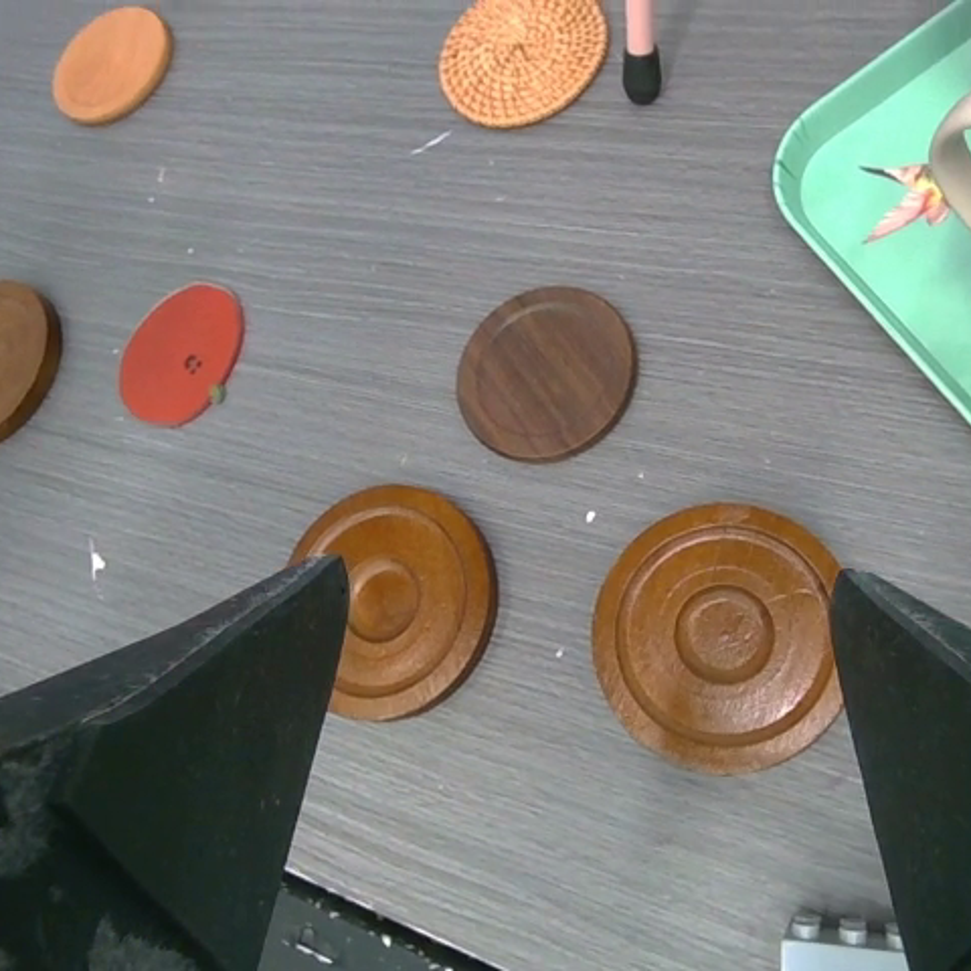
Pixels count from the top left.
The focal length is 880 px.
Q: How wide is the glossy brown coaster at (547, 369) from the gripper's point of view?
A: 0.089 m.
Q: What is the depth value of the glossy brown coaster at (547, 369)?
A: 0.417 m.
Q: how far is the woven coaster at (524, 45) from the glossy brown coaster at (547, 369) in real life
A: 0.199 m.
